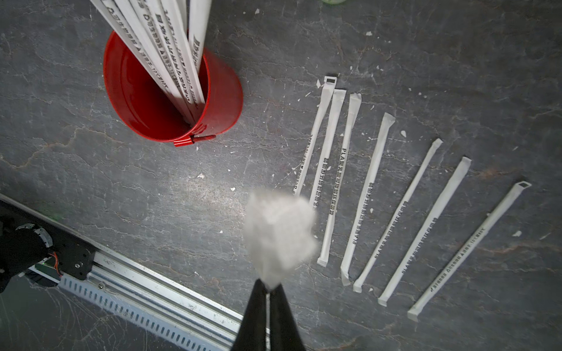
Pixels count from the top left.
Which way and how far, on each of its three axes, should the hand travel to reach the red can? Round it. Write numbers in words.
thirteen centimetres to the left / six centimetres up / fourteen centimetres forward
